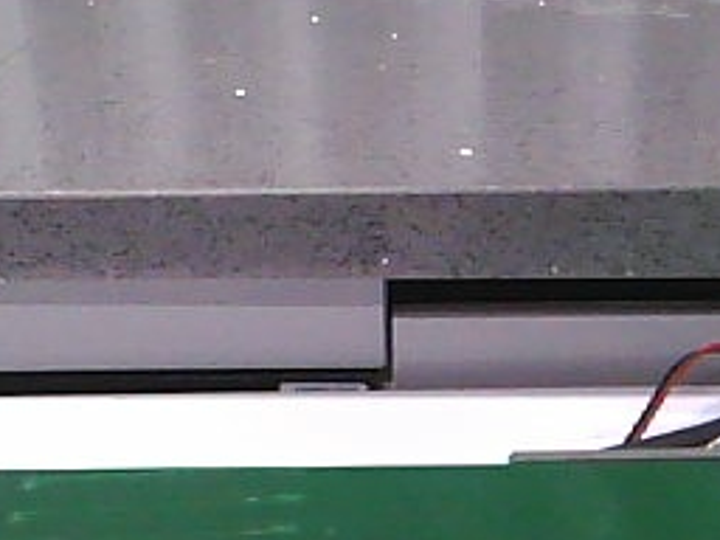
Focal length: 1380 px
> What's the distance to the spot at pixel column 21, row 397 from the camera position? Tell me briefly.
Somewhere near 592 mm.
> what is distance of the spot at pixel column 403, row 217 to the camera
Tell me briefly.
That's 553 mm.
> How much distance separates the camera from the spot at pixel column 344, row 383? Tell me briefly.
Maybe 605 mm.
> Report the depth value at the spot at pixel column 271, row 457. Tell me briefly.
It's roughly 540 mm from the lens.
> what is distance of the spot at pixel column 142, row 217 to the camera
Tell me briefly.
I'd say 557 mm.
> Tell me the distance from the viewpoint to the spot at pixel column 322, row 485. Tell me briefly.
The camera is 390 mm from the spot at pixel column 322, row 485.
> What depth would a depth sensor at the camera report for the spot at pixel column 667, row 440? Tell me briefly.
Roughly 412 mm from the viewpoint.
